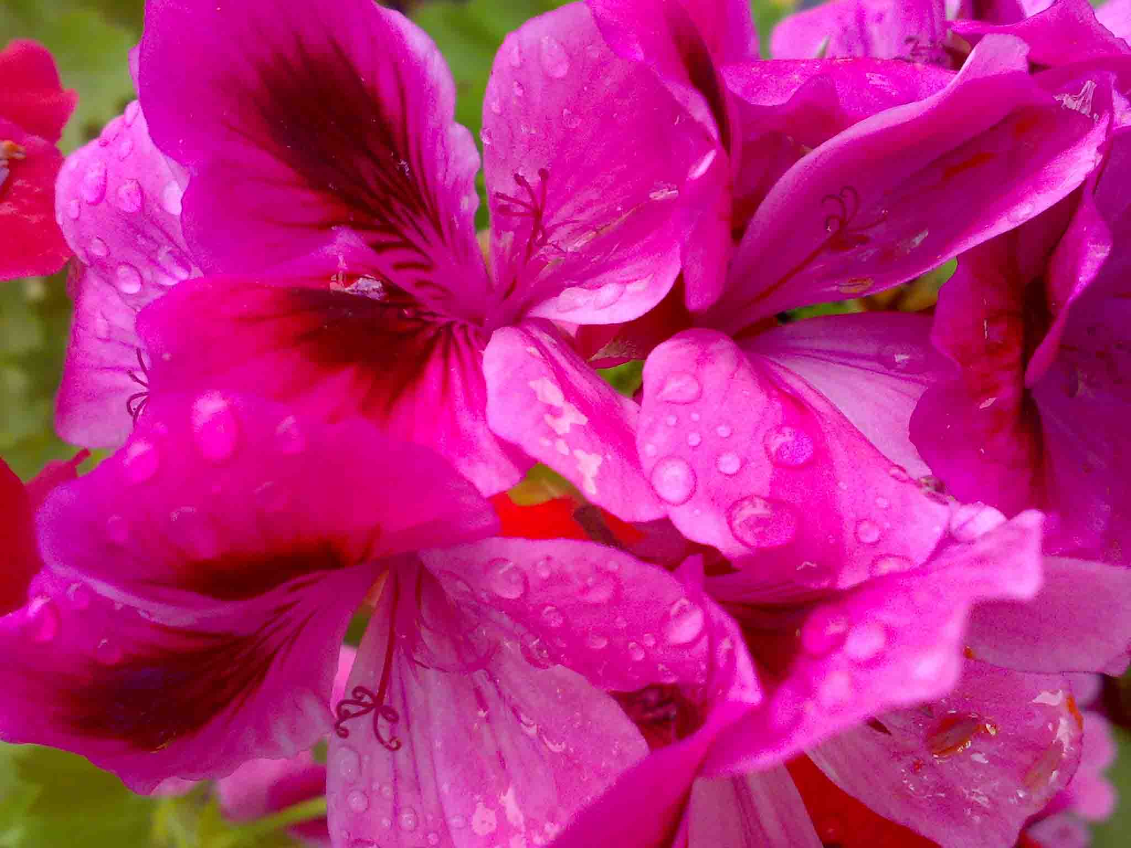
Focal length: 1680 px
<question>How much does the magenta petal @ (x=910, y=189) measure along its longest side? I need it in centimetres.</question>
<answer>It measures roughly 3.0 centimetres.</answer>
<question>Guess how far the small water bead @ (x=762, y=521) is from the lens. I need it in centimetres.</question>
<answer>The camera is 11.4 centimetres from the small water bead @ (x=762, y=521).</answer>
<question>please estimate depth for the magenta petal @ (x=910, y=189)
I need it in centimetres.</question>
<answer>About 12.5 centimetres.</answer>
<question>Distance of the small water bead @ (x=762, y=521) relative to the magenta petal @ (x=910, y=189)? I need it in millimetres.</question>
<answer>Close to 29 millimetres.</answer>
